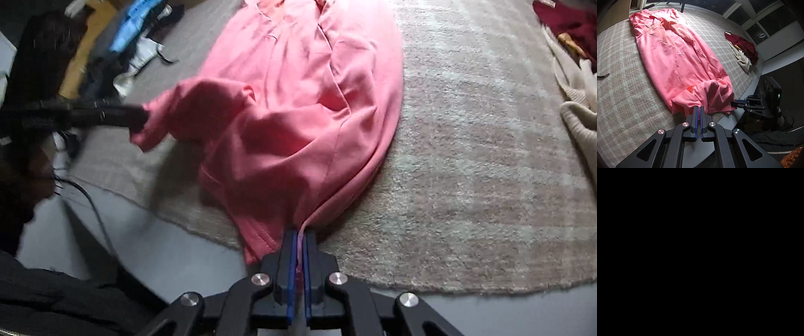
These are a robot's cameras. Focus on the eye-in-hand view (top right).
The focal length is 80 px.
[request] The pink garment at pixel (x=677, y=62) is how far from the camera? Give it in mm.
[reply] About 182 mm.
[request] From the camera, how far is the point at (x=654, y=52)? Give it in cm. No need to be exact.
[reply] About 16 cm.
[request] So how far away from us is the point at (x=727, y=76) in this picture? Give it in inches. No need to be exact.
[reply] About 9 in.
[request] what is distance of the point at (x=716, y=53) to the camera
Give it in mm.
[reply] About 265 mm.
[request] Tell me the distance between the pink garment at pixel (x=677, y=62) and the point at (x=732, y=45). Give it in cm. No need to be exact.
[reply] About 31 cm.
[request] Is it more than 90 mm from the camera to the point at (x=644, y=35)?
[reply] Yes.
